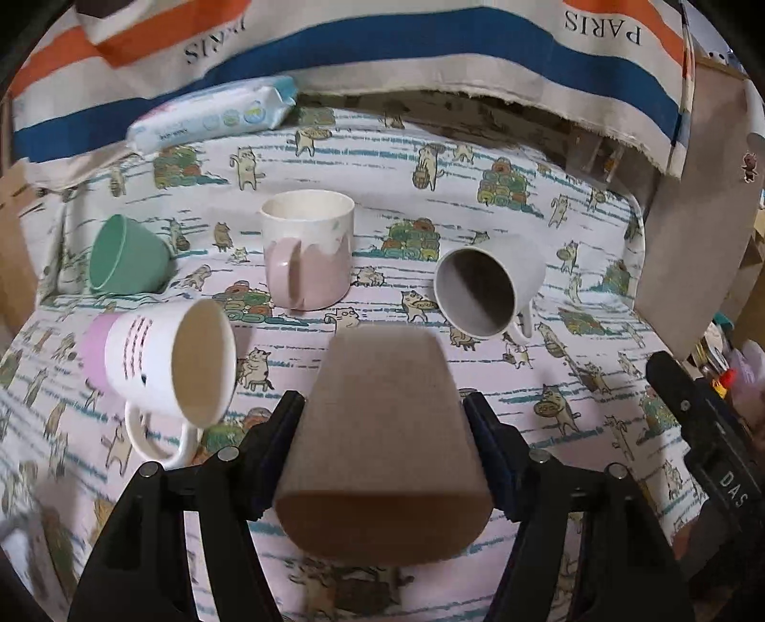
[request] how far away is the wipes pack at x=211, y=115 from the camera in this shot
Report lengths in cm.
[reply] The depth is 21.5 cm.
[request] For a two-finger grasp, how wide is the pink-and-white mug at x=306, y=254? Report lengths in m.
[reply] About 0.076 m.
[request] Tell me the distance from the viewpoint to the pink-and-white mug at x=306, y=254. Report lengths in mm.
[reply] About 220 mm.
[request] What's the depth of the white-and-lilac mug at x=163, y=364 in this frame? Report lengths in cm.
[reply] I'd estimate 11.7 cm.
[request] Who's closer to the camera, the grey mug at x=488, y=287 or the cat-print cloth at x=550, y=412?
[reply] The cat-print cloth is nearer.
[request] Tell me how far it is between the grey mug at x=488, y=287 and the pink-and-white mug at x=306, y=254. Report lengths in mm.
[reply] ~195 mm
